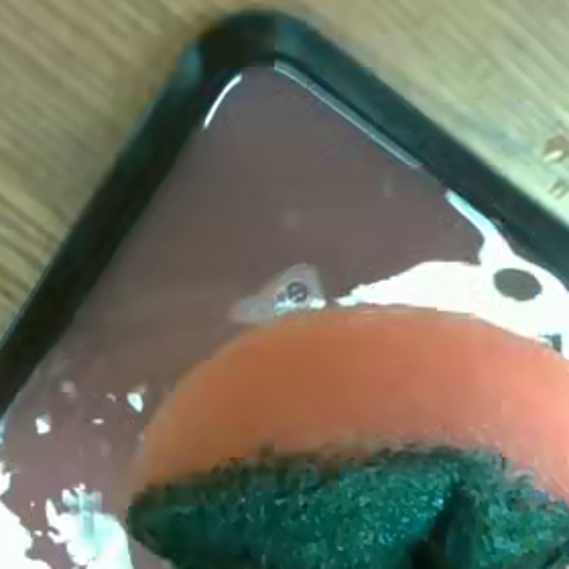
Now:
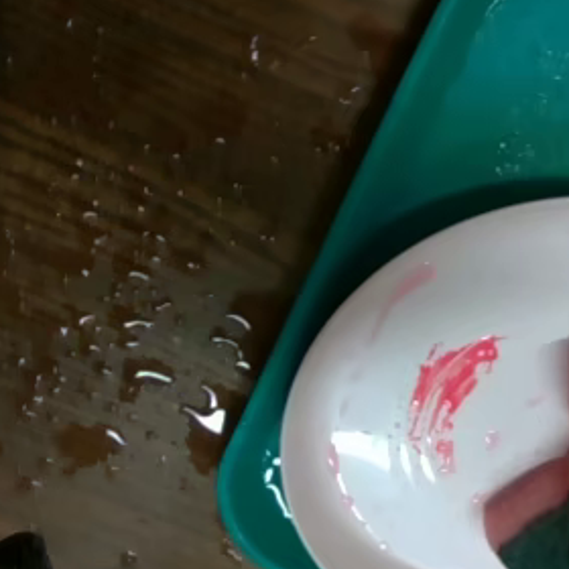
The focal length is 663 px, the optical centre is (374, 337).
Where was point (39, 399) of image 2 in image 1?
out of view
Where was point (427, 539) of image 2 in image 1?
out of view
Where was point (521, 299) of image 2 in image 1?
out of view
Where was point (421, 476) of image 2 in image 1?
out of view
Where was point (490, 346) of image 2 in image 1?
out of view
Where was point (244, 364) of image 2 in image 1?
out of view
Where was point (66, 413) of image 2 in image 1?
out of view
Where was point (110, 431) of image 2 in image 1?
out of view
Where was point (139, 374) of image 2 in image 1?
out of view
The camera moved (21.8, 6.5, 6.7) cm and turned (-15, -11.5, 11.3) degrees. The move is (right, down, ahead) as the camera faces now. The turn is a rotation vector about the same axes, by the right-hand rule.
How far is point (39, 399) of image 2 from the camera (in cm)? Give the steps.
In image 1: out of view, so can't triangulate
Depth ≈ 24.1 cm
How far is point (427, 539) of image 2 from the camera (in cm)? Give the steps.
In image 1: out of view, so can't triangulate
Depth ≈ 26.2 cm
